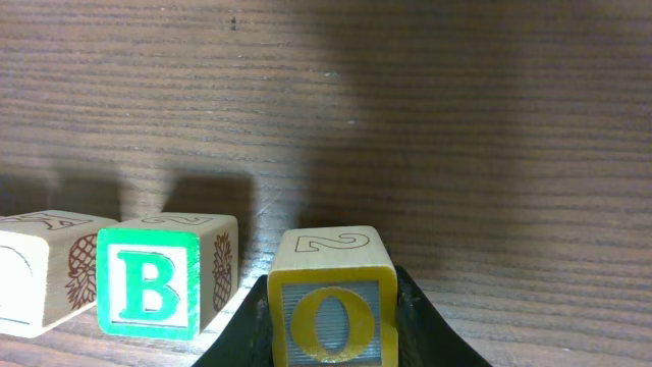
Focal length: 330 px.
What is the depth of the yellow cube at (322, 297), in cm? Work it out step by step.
True size ≈ 2.9 cm
Endpoints: (269, 298), (396, 296)
Size in the image = sqrt((396 - 269)^2 + (298 - 296)^2) = 127 px
Depth = focal length * true size / size in the image = 330 * 2.9 / 127 = 7.5 cm
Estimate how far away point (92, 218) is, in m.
0.12
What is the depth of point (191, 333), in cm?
8.9
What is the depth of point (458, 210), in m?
0.11
